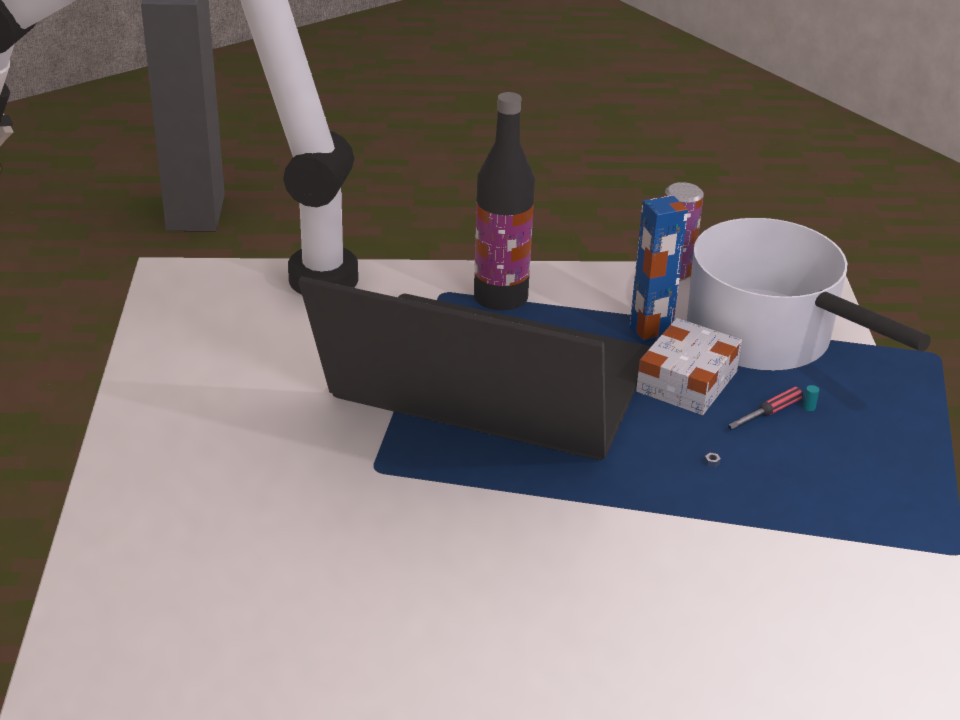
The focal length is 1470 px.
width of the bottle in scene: 7 centimetres
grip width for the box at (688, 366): 11 centimetres
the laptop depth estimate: 169 centimetres
